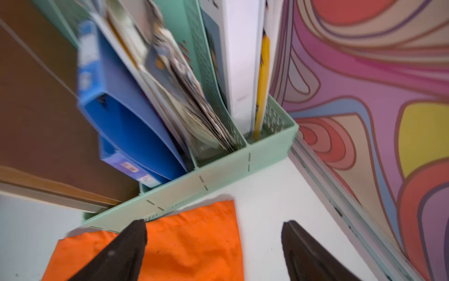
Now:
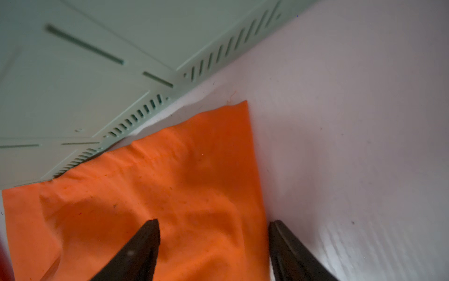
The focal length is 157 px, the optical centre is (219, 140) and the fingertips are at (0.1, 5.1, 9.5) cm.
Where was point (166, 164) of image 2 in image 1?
[198, 225]
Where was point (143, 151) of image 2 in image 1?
[186, 217]
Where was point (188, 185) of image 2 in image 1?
[207, 236]
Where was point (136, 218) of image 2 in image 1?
[173, 256]
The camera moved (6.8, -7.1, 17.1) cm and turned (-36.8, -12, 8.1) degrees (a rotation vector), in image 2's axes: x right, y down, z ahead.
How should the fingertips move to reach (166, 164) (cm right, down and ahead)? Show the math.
Same point in image 1: (198, 225)
Lens distortion: small
Corrected for the turn = (198, 225) rotated by (36.8, 12, -8.1) degrees = (237, 116)
Parallax in x = 237 - 166 = 71 px
Pixels from centre = 237 - 219 = 18 px
Depth = (focal length · move right - pixels from centre · move ahead) / parallax = (157 · 6.8 - 18 · 17.1) / 71 = (1067.6 - 307.8) / 71 = 759.8 / 71 = 10.7 cm
Right of the camera = (x - centre x) · depth / focal length = (166 - 219) · 10.7 / 157 = -3.6 cm
Down from the camera = (y - centre y) · depth / focal length = (164 - 140) · 10.7 / 157 = 1.6 cm
Offset = (right, down, depth) - fingertips = (-3.6, 1.6, 10.7) - (0.1, 5.1, 9.5) = (-3.7, -3.5, 1.2) cm
Between the fingers? no
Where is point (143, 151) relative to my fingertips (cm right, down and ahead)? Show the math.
Same point in image 1: (186, 217)
Lens distortion: small
Corrected for the turn = (186, 217) rotated by (36.8, 12, -8.1) degrees = (225, 111)
Parallax in x = 225 - 143 = 82 px
Pixels from centre = 225 - 219 = 6 px
Depth = (focal length · move right - pixels from centre · move ahead) / parallax = (157 · 6.8 - 6 · 17.1) / 82 = (1067.6 - 102.6) / 82 = 965 / 82 = 11.8 cm
Right of the camera = (x - centre x) · depth / focal length = (143 - 219) · 11.8 / 157 = -5.7 cm
Down from the camera = (y - centre y) · depth / focal length = (151 - 140) · 11.8 / 157 = 0.8 cm
Offset = (right, down, depth) - fingertips = (-5.7, 0.8, 11.8) - (0.1, 5.1, 9.5) = (-5.8, -4.3, 2.3) cm
Between the fingers? no
